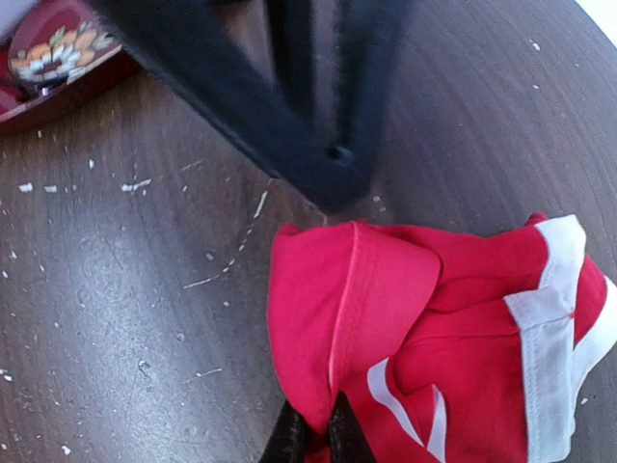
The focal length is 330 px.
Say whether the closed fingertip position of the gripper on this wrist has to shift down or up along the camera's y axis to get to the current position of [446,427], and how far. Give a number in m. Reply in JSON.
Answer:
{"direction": "down", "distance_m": 0.021}

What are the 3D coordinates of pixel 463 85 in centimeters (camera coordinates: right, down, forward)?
(8.9, -8.6, 16.8)

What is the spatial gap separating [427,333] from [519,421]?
6.1cm

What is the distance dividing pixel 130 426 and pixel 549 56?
1.177 feet

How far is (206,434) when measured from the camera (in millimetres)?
111

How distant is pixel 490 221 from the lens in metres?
0.143

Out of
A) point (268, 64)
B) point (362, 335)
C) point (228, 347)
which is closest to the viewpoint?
point (362, 335)

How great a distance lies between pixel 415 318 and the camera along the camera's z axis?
0.107 metres

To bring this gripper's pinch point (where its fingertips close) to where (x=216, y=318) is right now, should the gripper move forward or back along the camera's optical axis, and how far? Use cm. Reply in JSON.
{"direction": "forward", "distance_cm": 3.4}

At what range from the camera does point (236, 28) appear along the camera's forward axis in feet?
0.570

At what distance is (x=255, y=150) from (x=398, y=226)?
92mm

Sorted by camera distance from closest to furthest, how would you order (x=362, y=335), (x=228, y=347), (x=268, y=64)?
1. (x=362, y=335)
2. (x=228, y=347)
3. (x=268, y=64)

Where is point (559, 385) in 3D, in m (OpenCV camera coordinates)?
(0.106, 0.067, 0.102)

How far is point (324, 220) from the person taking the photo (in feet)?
0.459

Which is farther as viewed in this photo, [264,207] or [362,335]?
[264,207]

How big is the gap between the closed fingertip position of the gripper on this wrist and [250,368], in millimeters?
39

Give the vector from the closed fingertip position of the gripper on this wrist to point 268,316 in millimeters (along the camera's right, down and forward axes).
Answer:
(-16, -26, 13)

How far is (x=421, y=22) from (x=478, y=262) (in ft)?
0.549

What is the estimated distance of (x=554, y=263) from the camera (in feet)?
0.385

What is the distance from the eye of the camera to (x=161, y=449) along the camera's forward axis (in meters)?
0.107

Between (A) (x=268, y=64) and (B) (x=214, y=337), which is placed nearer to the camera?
(B) (x=214, y=337)

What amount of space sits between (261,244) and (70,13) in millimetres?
236

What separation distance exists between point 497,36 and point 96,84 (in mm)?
271

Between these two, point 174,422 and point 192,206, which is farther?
point 192,206

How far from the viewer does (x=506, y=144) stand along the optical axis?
15.8 centimetres

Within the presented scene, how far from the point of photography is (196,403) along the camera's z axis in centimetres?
11.5

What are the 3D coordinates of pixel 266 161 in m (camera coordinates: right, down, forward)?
(-0.009, -0.014, 0.065)
